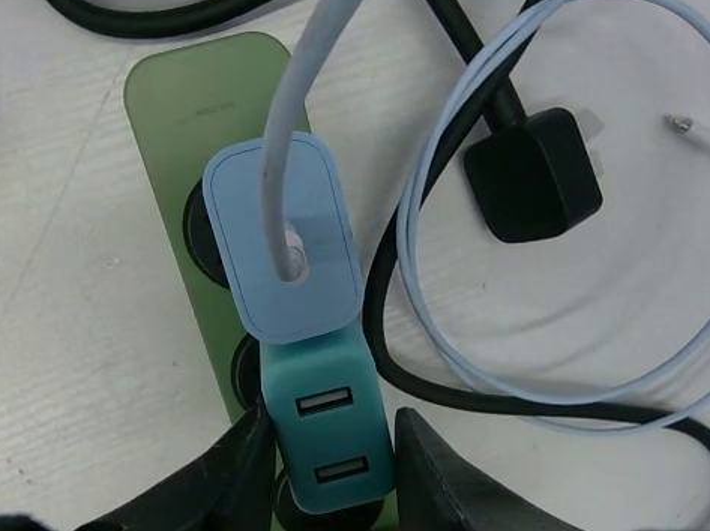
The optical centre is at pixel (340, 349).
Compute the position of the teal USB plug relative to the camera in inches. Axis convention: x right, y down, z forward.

(-0.2, 0.3, 5.0)

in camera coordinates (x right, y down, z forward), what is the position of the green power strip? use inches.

(-1.5, -2.6, 6.0)

